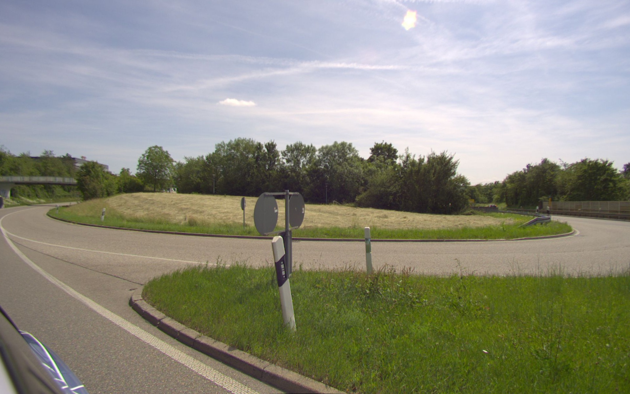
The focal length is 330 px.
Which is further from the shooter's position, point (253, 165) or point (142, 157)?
point (142, 157)

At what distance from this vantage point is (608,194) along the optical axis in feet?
164

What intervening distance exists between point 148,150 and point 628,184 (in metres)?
89.2

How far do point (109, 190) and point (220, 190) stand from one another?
2120 cm

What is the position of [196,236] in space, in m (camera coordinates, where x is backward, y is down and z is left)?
(-14.38, 1.74, 5.00)

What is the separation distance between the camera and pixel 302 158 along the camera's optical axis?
6166cm

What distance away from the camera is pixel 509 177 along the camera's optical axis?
78227mm

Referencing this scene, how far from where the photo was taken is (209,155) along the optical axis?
7690 cm

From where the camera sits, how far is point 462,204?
3928 cm

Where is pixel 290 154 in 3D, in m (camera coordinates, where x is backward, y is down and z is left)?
(-58.76, -7.18, 3.52)

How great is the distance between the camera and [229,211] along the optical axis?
24.2m

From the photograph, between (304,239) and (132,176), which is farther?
(132,176)

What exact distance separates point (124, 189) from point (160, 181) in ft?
23.6

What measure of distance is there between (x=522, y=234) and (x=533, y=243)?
2.14 m

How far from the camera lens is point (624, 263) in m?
8.59

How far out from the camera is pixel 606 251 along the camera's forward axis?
10682mm

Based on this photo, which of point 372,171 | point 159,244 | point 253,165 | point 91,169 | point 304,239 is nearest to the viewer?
point 159,244

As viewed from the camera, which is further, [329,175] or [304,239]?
[329,175]

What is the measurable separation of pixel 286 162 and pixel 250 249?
1853 inches

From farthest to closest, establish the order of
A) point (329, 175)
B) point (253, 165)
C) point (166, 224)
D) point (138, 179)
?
point (138, 179)
point (253, 165)
point (329, 175)
point (166, 224)

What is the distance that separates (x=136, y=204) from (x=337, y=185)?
27.7 m

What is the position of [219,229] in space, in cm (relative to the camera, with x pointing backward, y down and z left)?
(-1629, 159, 452)

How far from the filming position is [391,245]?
11641mm
